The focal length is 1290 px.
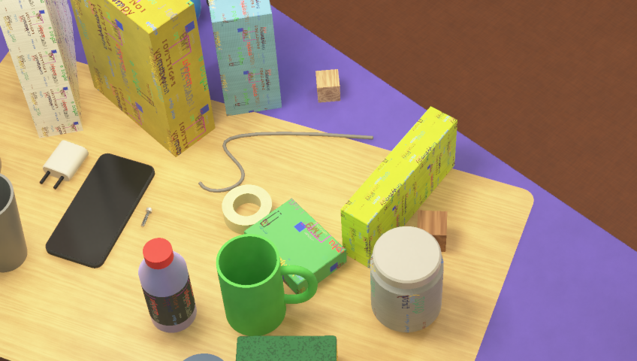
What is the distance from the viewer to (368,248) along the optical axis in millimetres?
1393

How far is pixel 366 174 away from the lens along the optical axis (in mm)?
1503

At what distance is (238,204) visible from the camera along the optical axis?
1.480 meters

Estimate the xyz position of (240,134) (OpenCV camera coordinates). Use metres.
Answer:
(-0.093, -0.054, 1.542)

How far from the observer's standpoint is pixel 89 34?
4.926 feet

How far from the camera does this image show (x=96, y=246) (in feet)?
4.756

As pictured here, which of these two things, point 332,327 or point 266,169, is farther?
point 266,169

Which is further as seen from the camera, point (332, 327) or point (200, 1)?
point (200, 1)

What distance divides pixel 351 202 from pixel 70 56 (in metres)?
0.428

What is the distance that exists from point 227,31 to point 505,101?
3.572 feet

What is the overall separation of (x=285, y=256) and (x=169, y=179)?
193mm

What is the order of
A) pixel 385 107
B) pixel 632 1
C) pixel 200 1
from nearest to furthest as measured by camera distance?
pixel 385 107 < pixel 200 1 < pixel 632 1

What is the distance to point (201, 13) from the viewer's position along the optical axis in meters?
1.675

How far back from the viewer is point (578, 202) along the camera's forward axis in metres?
2.292

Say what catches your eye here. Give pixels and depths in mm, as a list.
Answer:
- box (149, 65): 1416 mm

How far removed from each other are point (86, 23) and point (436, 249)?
0.493 metres

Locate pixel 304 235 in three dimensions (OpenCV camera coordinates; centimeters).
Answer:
(-1.5, 6.1, 142.3)

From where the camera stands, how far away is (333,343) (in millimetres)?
1324
